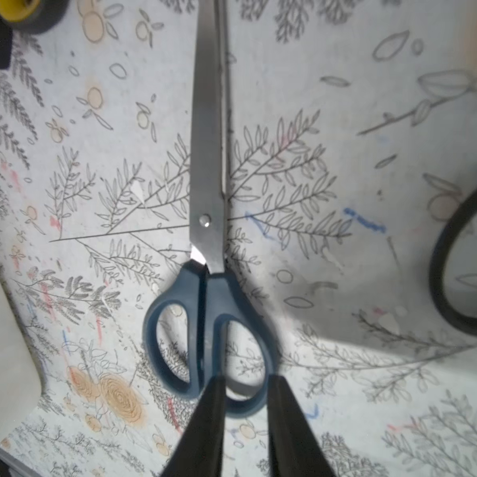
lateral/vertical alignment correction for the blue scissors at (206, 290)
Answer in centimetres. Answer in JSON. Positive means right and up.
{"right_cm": -1.8, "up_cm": 1.8}

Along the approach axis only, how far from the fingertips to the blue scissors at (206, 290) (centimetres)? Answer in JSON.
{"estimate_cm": 3.0}

